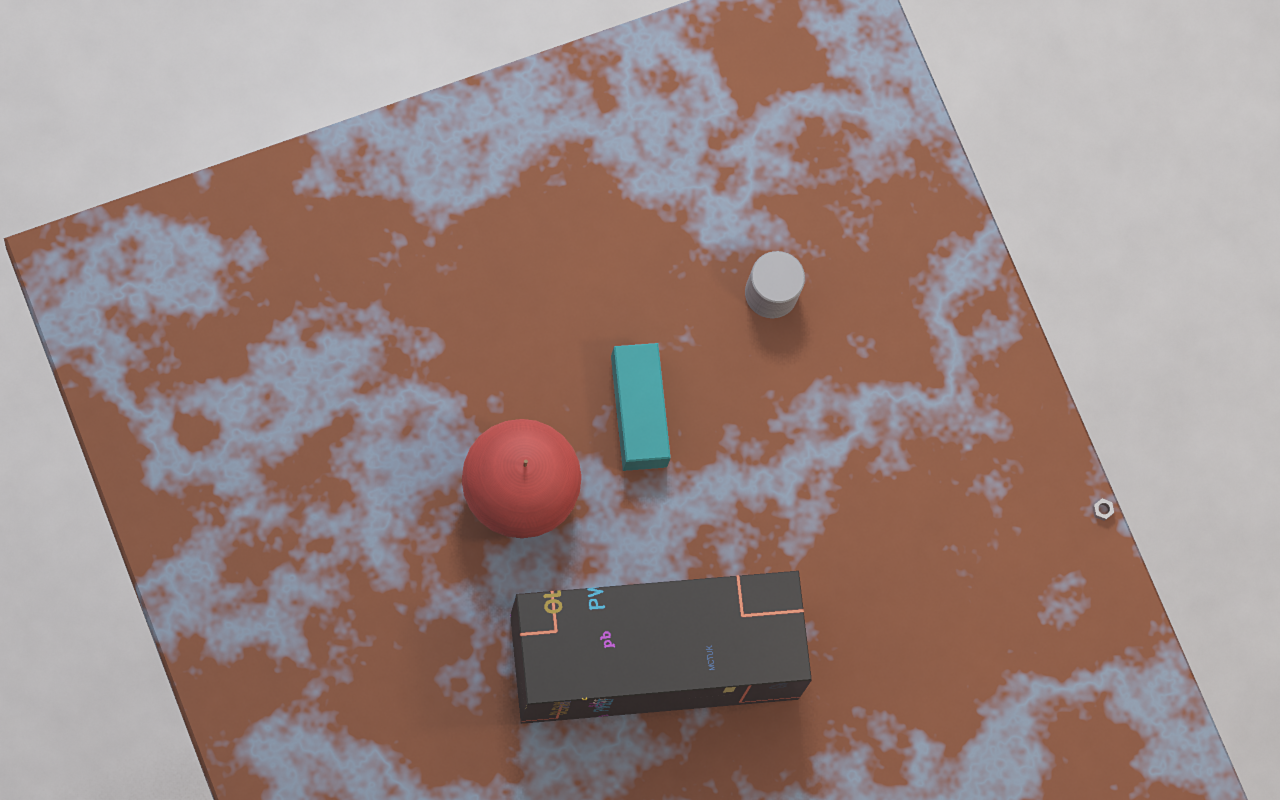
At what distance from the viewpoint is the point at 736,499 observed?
2.75 meters

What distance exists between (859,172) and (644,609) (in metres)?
0.38

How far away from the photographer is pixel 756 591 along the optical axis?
104.75 inches

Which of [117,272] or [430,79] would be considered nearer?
[117,272]

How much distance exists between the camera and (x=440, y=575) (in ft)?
8.91

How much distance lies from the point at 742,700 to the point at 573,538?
16.3 cm

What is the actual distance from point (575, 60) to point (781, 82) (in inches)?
5.85

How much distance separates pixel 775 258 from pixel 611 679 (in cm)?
32.9

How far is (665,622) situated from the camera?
2.65 m

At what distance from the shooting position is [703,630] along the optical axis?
265.0 cm

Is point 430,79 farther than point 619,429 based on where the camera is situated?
Yes

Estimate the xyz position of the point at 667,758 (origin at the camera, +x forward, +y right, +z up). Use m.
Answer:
(2.697, 0.019, -0.245)

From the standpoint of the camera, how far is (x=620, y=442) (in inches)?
108.14

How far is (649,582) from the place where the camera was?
107.40 inches

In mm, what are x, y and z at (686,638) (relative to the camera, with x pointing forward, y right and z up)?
(2648, 31, -160)

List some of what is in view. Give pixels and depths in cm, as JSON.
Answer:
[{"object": "block", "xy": [640, 407], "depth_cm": 273.2}, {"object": "cylinder", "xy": [774, 284], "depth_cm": 275.1}]

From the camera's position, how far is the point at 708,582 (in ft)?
8.72

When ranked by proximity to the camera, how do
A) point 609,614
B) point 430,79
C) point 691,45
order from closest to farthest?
point 609,614 → point 691,45 → point 430,79
